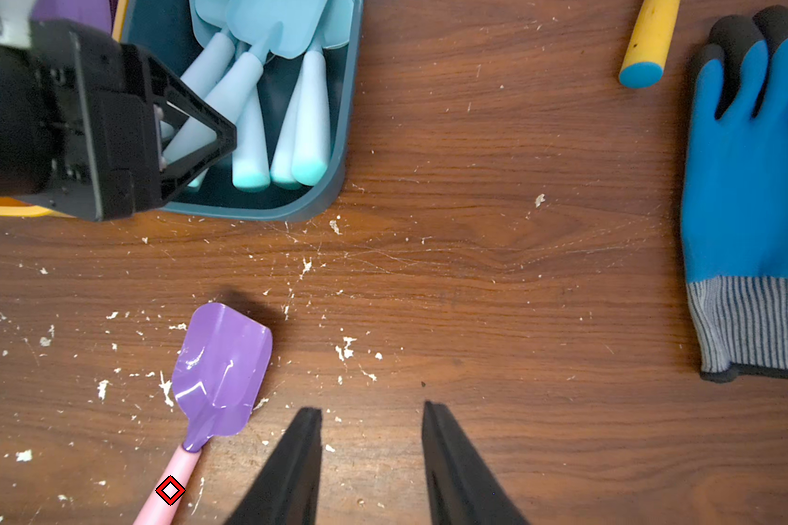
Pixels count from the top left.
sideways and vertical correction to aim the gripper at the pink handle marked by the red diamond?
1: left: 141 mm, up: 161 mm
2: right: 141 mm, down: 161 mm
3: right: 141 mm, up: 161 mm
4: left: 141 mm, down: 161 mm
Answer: 4
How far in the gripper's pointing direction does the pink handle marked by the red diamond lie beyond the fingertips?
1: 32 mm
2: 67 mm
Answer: 2
